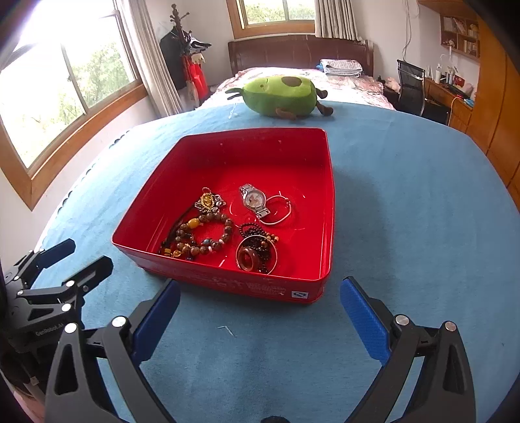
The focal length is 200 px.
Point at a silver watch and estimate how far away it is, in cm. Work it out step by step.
Pixel: (253, 198)
Opposite edges: (247, 208), (262, 192)
Apparent size = √((262 - 247)² + (208 - 192)²) = 22 px
Real size ≈ 3.0 cm
Depth = focal length × real size / apparent size = 200 × 3.0 / 22 = 27.3 cm
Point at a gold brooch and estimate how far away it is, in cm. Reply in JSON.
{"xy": [210, 201], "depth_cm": 28.6}
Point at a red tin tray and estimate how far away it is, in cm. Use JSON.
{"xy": [288, 162], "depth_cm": 32.4}
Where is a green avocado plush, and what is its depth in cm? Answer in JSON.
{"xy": [288, 97], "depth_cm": 38.5}
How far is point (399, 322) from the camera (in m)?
0.060
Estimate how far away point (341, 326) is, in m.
0.170
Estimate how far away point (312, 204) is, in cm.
26.9
